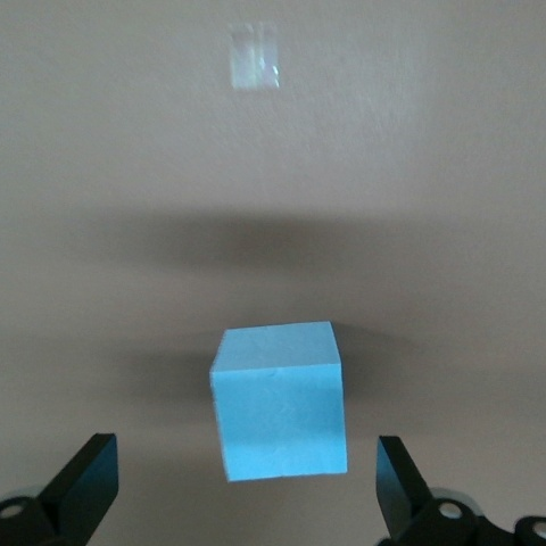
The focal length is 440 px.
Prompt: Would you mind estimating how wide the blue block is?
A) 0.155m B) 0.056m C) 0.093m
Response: B

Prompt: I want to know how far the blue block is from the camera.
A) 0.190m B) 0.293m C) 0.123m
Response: A

